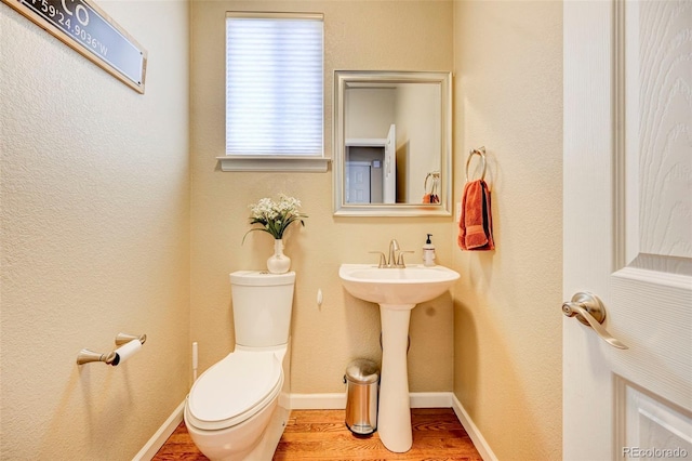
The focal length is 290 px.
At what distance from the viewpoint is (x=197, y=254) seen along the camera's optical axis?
171 centimetres

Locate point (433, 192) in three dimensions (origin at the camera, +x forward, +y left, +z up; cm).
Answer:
(174, -52, 23)

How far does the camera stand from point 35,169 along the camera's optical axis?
834mm

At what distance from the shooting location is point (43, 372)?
85 centimetres

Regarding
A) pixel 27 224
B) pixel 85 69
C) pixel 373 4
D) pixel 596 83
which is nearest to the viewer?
pixel 596 83

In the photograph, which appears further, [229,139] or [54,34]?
[229,139]

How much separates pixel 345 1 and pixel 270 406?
6.92 feet

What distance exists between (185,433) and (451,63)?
2511mm

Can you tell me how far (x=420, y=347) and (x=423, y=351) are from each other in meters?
0.03

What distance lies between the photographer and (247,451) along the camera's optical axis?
1.14 meters

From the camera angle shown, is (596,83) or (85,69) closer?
(596,83)

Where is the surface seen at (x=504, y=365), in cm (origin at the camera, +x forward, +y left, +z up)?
(118, -64, -54)

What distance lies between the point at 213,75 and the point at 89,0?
30.0 inches

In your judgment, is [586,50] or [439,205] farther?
[439,205]

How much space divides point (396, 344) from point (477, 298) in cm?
46

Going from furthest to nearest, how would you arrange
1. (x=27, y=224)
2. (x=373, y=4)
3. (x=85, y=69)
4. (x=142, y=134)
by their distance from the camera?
(x=373, y=4)
(x=142, y=134)
(x=85, y=69)
(x=27, y=224)

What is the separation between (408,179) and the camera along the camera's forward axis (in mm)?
1736

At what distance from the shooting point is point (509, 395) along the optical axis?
44.9 inches

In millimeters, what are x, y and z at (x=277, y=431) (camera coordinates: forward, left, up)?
(1346, 315, -922)

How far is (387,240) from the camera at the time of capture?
172 cm

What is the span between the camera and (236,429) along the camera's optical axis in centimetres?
100

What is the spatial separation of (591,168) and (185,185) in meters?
1.76

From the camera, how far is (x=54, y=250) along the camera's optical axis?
89cm
